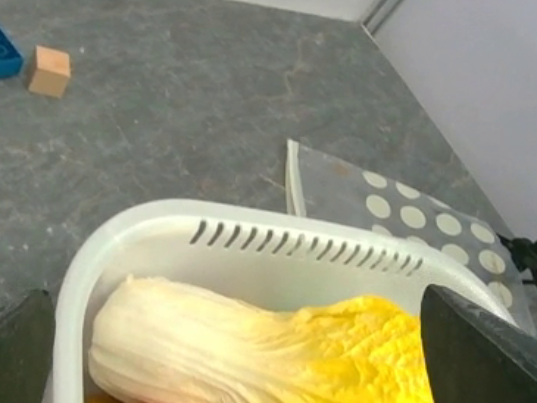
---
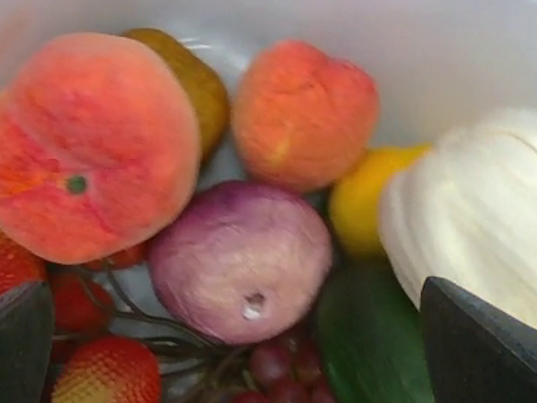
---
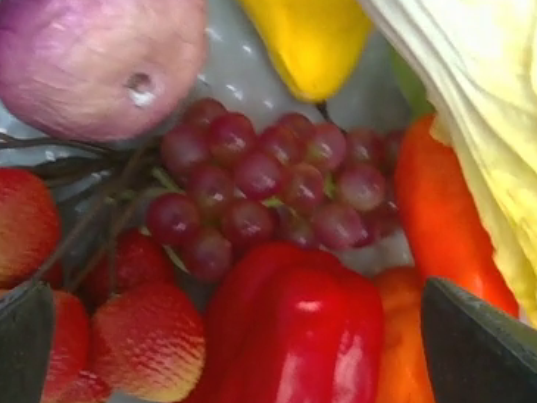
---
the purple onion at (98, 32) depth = 18.5 centimeters.
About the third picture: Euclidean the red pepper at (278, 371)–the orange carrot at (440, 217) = 8.4 centimeters.
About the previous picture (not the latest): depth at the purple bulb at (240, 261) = 24.1 centimeters.
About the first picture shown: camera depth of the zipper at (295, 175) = 68.2 centimeters.
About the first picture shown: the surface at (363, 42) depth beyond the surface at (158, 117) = 37.3 centimeters.
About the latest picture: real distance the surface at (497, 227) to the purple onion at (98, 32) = 13.0 centimeters.
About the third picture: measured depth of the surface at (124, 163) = 22.5 centimeters.
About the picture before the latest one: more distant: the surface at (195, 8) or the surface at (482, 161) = The surface at (195, 8).
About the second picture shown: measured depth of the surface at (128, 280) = 28.3 centimeters.
